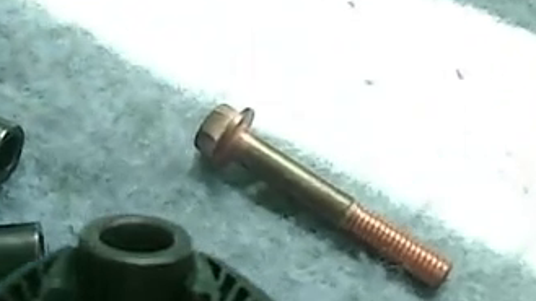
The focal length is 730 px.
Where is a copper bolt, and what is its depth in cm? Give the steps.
Location: (225, 140)
Edges: (204, 120), (424, 246)
Apparent size = sqrt((424 - 204)**2 + (246 - 120)**2) = 254 px
Actual size ~ 6.7 cm
Depth = focal length * actual size / apparent size = 730 * 6.7 / 254 = 19.3 cm
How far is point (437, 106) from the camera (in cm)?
22.7
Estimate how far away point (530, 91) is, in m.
0.233
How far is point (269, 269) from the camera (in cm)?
19.2
